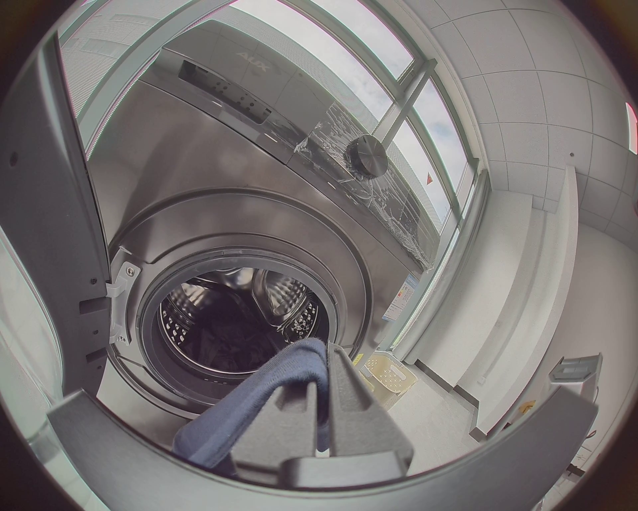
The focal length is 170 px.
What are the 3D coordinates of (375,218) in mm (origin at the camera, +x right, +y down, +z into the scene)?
(84, -54, 245)

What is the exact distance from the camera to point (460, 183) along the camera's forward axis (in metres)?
1.783

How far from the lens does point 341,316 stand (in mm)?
292

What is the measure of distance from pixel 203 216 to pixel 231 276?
0.340 meters

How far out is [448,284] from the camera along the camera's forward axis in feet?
5.736

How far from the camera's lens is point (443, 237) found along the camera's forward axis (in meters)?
1.816

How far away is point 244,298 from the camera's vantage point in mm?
499

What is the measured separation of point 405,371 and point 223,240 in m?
1.063

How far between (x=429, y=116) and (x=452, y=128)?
1.882ft

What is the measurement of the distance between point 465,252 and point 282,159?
2.526 metres

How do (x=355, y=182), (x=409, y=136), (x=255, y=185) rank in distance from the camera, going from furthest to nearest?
(x=409, y=136) → (x=355, y=182) → (x=255, y=185)

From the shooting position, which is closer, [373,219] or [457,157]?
[373,219]

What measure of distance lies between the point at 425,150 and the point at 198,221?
6.088ft

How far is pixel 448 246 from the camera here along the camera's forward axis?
1.880 meters

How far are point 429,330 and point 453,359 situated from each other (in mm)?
476

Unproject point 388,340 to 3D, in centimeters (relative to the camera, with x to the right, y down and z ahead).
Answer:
(82.9, 101.6, 183.6)

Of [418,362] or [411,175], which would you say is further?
[418,362]

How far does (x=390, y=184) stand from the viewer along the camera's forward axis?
243mm

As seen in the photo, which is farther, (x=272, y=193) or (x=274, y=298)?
(x=274, y=298)

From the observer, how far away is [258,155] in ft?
0.527

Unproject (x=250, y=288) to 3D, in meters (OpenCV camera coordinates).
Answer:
(-0.208, 0.103, 0.496)

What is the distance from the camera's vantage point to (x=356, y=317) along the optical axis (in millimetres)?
309

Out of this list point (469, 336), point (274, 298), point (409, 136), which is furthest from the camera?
point (469, 336)
